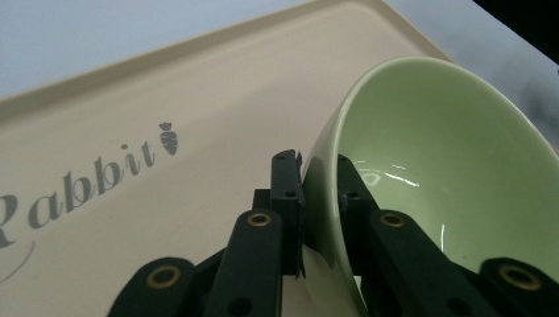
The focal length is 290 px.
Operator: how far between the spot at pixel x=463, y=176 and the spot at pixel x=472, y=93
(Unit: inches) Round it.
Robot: 2in.
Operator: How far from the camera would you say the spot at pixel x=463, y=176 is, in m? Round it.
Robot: 0.13m.
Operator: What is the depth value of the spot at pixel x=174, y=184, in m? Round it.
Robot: 0.14m.
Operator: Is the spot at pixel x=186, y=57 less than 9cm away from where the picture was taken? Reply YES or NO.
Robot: NO.
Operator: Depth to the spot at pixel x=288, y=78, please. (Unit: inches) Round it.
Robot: 8in.
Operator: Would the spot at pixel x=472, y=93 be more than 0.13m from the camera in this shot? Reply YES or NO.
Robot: NO.
